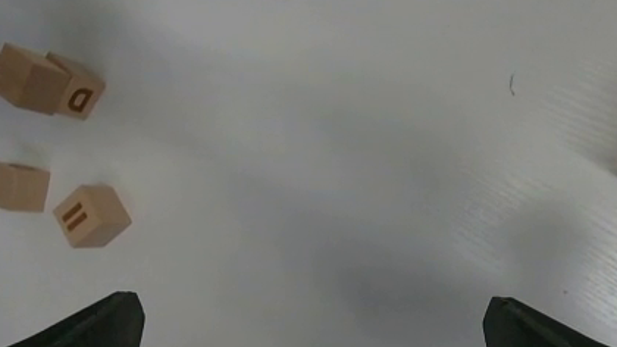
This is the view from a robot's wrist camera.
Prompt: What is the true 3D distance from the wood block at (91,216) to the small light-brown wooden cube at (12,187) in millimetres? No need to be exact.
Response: Approx. 71 millimeters

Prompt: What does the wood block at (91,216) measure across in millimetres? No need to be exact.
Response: Approx. 41 millimeters

